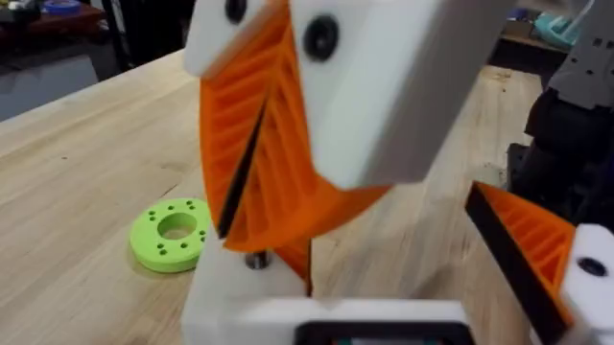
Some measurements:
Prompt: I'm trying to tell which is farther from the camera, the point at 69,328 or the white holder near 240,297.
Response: the point at 69,328

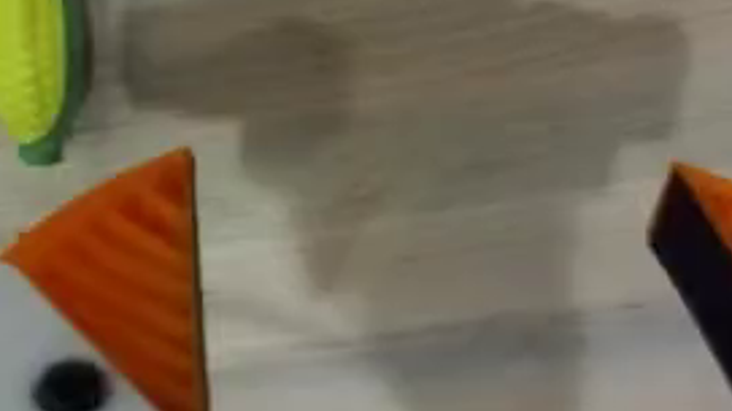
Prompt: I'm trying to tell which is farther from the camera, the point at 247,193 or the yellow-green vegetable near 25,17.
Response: the point at 247,193

